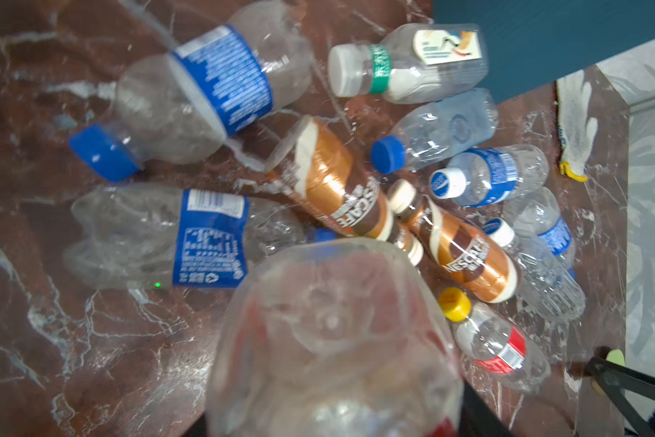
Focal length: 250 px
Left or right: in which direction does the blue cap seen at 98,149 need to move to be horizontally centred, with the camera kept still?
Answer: Right.
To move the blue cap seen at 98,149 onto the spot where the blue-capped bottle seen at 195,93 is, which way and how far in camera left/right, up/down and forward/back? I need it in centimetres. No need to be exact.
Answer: 5 cm to the right, 3 cm up, 1 cm forward.
